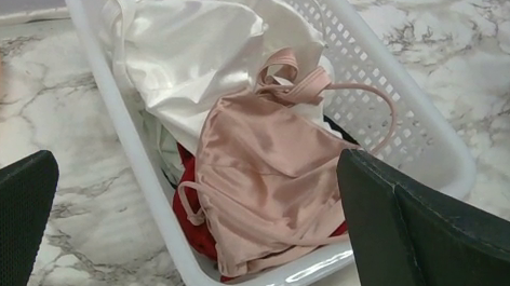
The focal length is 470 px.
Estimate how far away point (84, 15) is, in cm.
41.2
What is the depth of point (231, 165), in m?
0.36
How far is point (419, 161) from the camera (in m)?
0.42
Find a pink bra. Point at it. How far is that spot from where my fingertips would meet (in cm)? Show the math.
Where the fingertips would meet: pixel (196, 160), depth ≈ 14.9 cm
Pink bra: pixel (267, 155), depth ≈ 37.4 cm
Forward = object depth − fingertip depth = 37.4 − 14.9 = 22.5 cm
Right of the fingertips ≈ 4.6 cm
Down from the fingertips ≈ 2.5 cm
Total distance = √(forward² + right² + down²) = √(22.5² + 4.6² + 2.5²) = 23.1 cm
